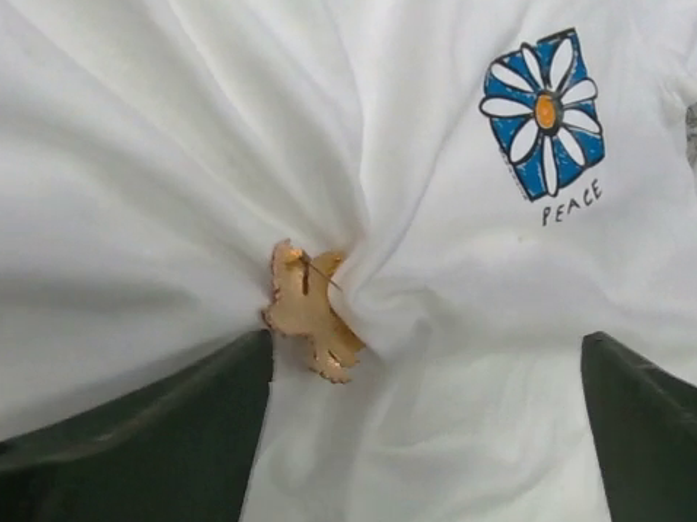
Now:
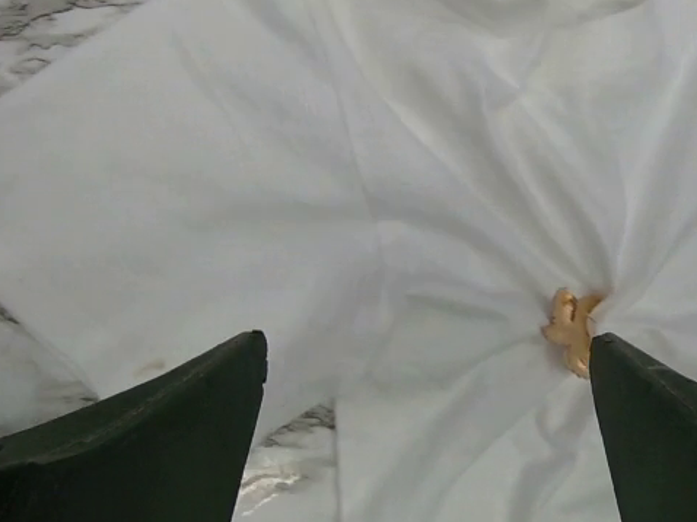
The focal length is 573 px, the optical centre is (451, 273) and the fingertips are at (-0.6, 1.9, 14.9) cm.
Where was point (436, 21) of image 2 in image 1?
out of view
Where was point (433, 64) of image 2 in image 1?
out of view
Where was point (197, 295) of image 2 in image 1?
out of view
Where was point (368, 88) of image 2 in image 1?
out of view
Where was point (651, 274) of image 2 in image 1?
[407, 212]
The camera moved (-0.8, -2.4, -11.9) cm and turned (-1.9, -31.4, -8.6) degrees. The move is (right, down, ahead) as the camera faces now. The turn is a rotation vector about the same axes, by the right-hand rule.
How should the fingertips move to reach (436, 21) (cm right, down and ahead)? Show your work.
In image 1: out of view, so can't triangulate
Depth: about 26.3 cm
Right of the camera = (x - centre x) * depth / focal length = (436 - 451) * 26.3 / 573 = -0.7 cm
Down from the camera = (y - centre y) * depth / focal length = (21 - 273) * 26.3 / 573 = -11.6 cm
From the fingertips = (right, down, depth) - fingertips = (-0.7, -11.6, 26.3) - (-0.6, 1.9, 14.9) = (-0.1, -13.5, 11.4) cm
Between the fingers? no
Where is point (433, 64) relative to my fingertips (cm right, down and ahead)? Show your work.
In image 1: out of view, so can't triangulate
Depth: about 26.9 cm
Right of the camera = (x - centre x) * depth / focal length = (433 - 451) * 26.9 / 573 = -0.8 cm
Down from the camera = (y - centre y) * depth / focal length = (64 - 273) * 26.9 / 573 = -9.8 cm
From the fingertips = (right, down, depth) - fingertips = (-0.8, -9.8, 26.9) - (-0.6, 1.9, 14.9) = (-0.2, -11.7, 12.0) cm
Between the fingers? no
